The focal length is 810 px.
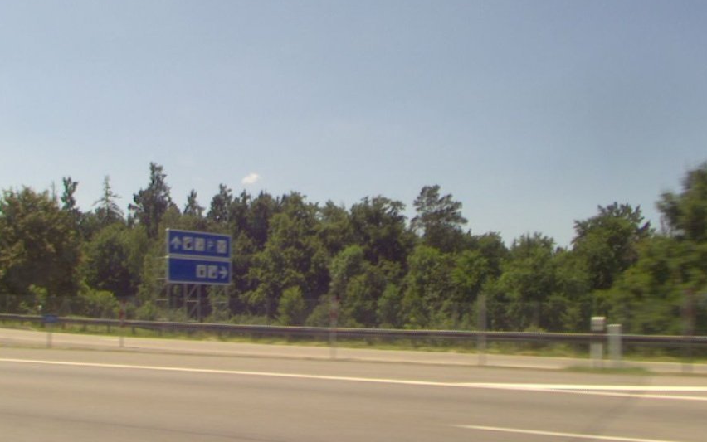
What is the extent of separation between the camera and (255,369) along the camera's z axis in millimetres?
15664

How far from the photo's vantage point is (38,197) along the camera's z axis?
2153 inches

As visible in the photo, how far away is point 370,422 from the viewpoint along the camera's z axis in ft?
31.1

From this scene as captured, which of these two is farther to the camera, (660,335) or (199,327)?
(199,327)

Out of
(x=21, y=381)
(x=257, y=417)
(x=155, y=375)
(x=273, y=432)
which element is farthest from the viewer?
(x=155, y=375)

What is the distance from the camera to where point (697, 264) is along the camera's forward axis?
27585 millimetres

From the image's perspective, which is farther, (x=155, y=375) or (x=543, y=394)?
(x=155, y=375)

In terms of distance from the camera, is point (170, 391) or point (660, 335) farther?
point (660, 335)

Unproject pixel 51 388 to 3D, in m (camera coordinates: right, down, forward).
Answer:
(-4.82, 2.55, 12.39)

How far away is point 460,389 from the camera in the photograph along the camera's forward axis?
12.8 meters

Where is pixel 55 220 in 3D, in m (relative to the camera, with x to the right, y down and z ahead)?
(-20.74, -0.12, 54.67)

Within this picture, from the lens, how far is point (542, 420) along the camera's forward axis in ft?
31.8

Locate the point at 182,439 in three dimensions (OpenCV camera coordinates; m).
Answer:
(-1.78, 2.16, 8.14)

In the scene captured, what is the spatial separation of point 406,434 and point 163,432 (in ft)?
8.55

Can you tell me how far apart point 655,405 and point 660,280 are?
1847 centimetres

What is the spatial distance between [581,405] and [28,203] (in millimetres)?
50602

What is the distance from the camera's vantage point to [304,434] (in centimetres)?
849

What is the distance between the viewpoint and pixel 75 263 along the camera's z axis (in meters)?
56.0

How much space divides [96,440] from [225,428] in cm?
147

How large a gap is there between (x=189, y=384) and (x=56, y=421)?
13.4 ft

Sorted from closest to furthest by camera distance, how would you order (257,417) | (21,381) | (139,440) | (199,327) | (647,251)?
1. (139,440)
2. (257,417)
3. (21,381)
4. (647,251)
5. (199,327)

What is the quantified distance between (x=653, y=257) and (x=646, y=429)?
2048cm

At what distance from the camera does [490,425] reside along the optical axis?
9434 mm
